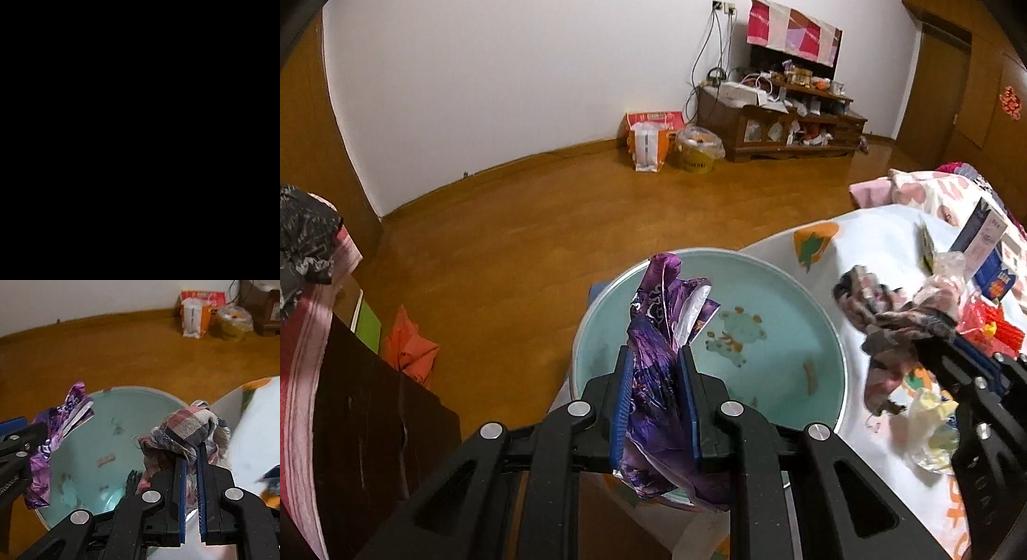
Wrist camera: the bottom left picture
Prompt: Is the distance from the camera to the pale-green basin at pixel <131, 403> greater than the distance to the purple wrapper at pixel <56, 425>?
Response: yes

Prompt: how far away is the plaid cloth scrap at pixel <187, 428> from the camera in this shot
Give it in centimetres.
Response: About 10.7 centimetres.

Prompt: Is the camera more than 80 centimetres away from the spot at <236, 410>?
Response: no

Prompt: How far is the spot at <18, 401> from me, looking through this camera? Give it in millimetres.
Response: The depth is 1300 millimetres.

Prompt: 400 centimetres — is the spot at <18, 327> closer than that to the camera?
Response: yes

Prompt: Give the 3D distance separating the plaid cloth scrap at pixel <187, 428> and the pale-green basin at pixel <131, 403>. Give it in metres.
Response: Somewhere around 0.235 metres.

